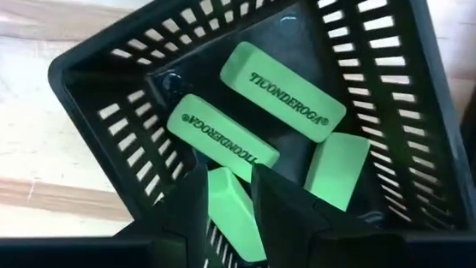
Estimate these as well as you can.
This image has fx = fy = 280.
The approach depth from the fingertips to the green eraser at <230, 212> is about 2.3 centimetres.
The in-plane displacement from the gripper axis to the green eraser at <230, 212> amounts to 0.1 centimetres right and 3.3 centimetres down.
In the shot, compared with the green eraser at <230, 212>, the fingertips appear higher.
